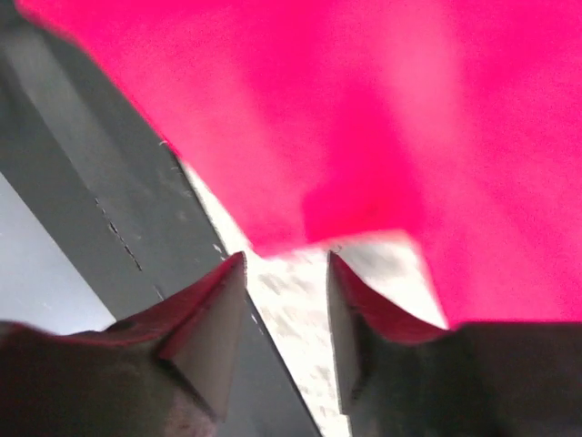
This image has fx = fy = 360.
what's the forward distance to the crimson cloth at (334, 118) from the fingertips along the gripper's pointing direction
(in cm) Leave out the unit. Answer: 6.9
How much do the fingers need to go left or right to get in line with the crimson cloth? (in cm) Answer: right by 2.2
